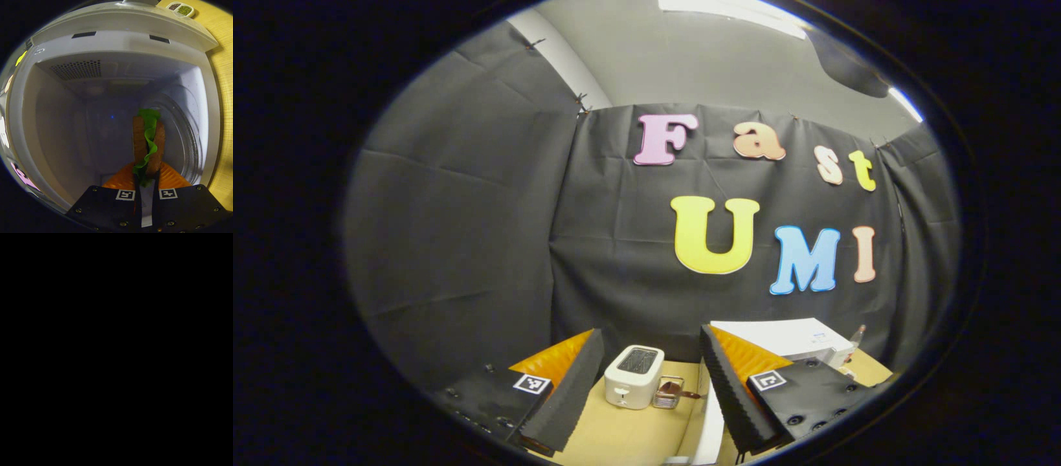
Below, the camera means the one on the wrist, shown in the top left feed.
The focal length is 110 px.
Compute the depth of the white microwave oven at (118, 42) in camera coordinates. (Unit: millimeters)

59 mm

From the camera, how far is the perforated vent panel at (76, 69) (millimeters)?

85 mm

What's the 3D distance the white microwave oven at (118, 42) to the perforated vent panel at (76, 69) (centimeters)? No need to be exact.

5 cm

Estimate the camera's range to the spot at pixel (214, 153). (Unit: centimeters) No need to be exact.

8 cm

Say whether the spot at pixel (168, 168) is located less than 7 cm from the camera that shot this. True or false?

false

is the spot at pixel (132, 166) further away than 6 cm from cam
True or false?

true

